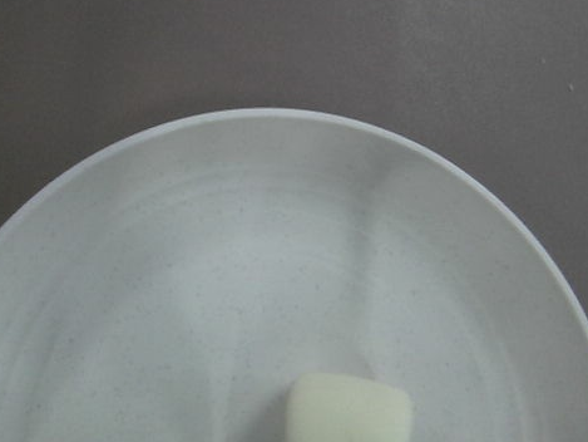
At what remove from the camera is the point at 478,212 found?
183 mm

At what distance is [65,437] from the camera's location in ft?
0.568

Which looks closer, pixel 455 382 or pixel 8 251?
pixel 8 251

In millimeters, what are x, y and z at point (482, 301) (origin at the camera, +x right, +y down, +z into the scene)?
(60, 26, 191)

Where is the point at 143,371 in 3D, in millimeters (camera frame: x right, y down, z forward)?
(-46, 46, 179)

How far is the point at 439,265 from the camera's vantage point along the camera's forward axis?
192 mm

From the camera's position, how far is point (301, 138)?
6.96 inches

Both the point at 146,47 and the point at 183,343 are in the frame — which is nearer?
the point at 183,343

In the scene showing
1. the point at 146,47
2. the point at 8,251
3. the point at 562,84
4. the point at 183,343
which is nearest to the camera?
the point at 8,251

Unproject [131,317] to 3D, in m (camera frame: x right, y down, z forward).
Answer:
(-0.050, 0.030, 0.179)

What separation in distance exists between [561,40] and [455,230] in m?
0.102

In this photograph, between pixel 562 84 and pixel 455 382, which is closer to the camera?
pixel 455 382

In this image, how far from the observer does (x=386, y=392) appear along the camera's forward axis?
16.4 centimetres

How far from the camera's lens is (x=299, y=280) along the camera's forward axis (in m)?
0.190

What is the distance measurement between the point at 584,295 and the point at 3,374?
19.2 cm

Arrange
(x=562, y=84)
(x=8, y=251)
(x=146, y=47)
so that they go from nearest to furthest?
(x=8, y=251) < (x=146, y=47) < (x=562, y=84)

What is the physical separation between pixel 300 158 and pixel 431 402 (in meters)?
0.088

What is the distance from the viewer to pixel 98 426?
175 mm

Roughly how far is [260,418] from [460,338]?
0.069 metres

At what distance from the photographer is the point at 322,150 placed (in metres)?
0.180

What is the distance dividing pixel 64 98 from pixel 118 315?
0.252ft

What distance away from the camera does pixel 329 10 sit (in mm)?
218

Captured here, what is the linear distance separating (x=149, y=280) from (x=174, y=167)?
3.7 cm
